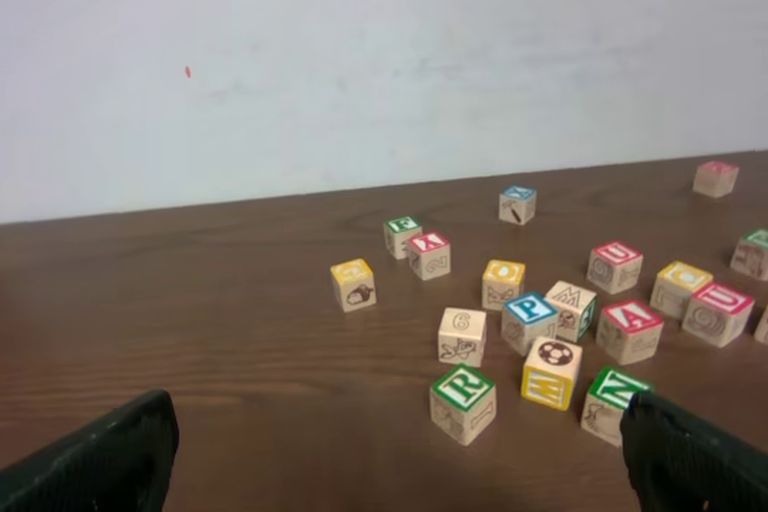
Input: Which side of the photo, top or bottom, should a crop start from so that the block at (462,393) disappears before the yellow-faced cube at (354,279)? Format: JSON
Output: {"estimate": "bottom"}
Input: Nudging the block at (462,393) sideways with fingers on its left side in the camera's view: away from the gripper or toward the gripper? Format: JSON
Output: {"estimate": "away from the gripper"}
